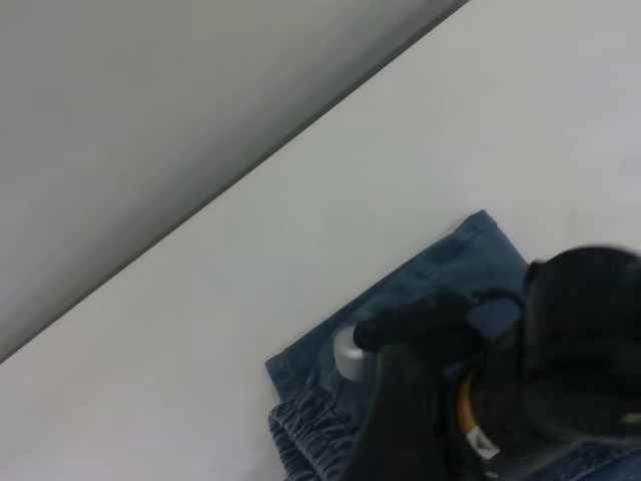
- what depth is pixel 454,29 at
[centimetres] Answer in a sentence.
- The z-distance from the camera to pixel 454,29 is 55.3 cm.
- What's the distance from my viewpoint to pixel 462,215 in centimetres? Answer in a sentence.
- Judging by eye, pixel 462,215 is 48.4 cm from the camera.
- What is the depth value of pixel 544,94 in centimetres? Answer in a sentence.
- In this image, the depth of pixel 544,94 is roughly 51.6 cm.
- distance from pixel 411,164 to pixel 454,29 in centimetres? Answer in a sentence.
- The direct distance between pixel 411,164 and pixel 454,29 works out to 14.1 cm.
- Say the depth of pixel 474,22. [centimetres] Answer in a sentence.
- The depth of pixel 474,22 is 55.3 cm.
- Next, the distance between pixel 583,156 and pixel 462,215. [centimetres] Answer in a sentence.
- The real-world distance between pixel 583,156 and pixel 462,215 is approximately 10.8 cm.
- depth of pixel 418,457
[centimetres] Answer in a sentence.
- Along the camera's viewing axis, pixel 418,457 is 8.6 cm out.
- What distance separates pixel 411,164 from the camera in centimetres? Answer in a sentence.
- Along the camera's viewing axis, pixel 411,164 is 50.7 cm out.
